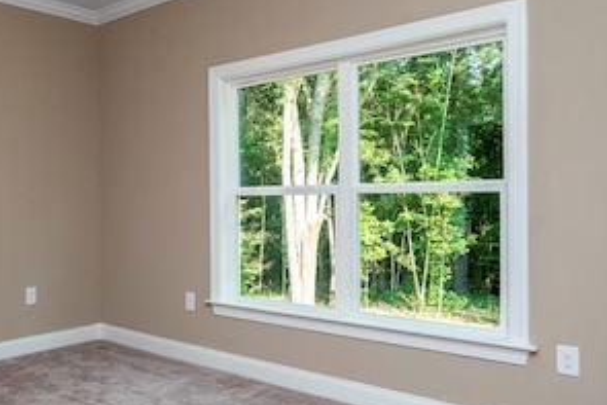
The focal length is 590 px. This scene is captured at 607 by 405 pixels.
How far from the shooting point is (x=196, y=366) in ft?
12.9

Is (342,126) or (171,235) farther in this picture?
(171,235)

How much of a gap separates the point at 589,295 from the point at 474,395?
698 mm

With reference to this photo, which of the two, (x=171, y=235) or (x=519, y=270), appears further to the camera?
(x=171, y=235)

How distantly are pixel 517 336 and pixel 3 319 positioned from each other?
321cm

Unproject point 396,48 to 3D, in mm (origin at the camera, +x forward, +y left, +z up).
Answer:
(3281, -454, 812)

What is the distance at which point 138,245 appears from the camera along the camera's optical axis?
4.37 m

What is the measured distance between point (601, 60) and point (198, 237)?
2.46 m

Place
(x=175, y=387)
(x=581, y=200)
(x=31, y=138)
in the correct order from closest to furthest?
(x=581, y=200)
(x=175, y=387)
(x=31, y=138)

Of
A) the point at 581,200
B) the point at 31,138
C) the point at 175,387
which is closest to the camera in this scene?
the point at 581,200

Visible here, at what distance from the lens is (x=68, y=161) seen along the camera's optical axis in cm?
438

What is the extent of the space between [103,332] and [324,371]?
202cm

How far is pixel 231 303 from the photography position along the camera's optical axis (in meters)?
3.87

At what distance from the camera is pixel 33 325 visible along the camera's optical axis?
13.4 feet

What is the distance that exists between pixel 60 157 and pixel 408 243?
2.66 metres

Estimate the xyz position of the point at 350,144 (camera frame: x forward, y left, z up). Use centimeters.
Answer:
(347, -24, 33)

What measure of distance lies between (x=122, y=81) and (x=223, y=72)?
1.05 metres

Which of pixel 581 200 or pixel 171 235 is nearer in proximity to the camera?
pixel 581 200

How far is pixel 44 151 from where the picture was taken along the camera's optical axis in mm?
4199

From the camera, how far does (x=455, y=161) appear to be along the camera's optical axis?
3.18 m

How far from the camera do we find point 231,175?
4027mm

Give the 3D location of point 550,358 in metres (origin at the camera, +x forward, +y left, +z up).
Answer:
(2.87, -1.03, -0.68)

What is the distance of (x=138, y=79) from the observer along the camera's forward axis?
4.35m
